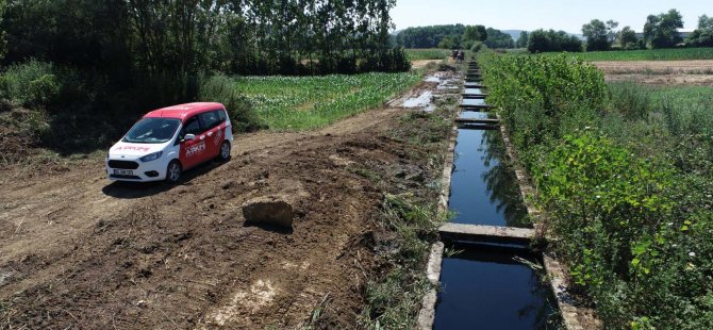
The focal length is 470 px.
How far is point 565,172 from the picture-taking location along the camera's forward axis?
22.1 feet

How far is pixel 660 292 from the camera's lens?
5055 mm

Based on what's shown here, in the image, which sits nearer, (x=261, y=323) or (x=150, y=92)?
(x=261, y=323)

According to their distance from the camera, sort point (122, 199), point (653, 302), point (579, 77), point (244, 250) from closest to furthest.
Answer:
point (653, 302) < point (244, 250) < point (122, 199) < point (579, 77)

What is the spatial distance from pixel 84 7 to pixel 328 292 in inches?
644

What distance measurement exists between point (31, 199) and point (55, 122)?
5.71m

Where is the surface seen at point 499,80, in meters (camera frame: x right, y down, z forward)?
(7.32, -4.33, 24.06)

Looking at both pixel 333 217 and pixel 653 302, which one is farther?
pixel 333 217

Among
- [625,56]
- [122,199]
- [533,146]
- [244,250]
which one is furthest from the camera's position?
[625,56]

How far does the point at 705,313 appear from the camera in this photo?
15.0 ft

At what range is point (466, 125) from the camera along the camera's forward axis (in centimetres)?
2025

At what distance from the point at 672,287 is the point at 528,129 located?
876 centimetres

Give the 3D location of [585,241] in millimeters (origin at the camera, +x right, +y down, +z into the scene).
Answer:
(3012, 999, 6180)

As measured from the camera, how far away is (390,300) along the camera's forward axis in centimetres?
657

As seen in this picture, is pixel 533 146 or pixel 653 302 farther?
pixel 533 146

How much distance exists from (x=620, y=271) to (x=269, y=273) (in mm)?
4795

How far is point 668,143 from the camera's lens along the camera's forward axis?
11695 millimetres

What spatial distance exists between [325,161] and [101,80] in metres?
11.1

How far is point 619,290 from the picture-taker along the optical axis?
5.25 meters

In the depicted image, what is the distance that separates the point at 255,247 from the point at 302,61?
56189 mm

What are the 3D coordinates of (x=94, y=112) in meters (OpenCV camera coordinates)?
(-9.29, -1.86, 16.66)

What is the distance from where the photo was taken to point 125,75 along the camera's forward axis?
1872 centimetres

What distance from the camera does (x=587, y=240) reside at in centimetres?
665
